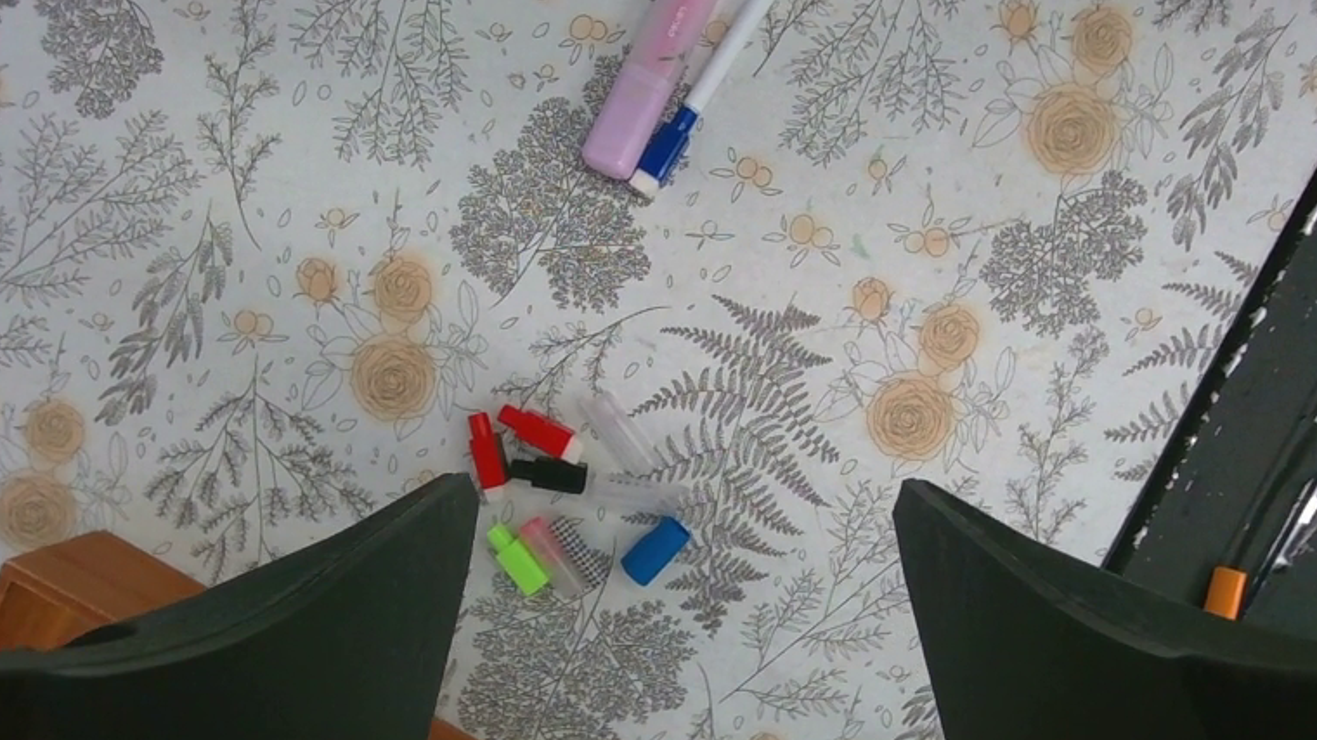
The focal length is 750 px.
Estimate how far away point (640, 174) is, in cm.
32.2
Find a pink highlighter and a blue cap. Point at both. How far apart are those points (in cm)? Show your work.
Pink highlighter: at (650, 71), depth ≈ 31.3 cm
Blue cap: at (655, 548), depth ≈ 33.3 cm
Gap in the image plane ≈ 20.5 cm
Depth gap = 33.3 − 31.3 = 2.0 cm
Distance = √(gap in the image plane² + depth gap²) = √(20.5² + 2.0²) = 20.6 cm
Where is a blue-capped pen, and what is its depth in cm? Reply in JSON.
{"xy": [671, 137], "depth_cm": 32.1}
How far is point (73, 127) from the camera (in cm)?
33.1
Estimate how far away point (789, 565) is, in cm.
34.7
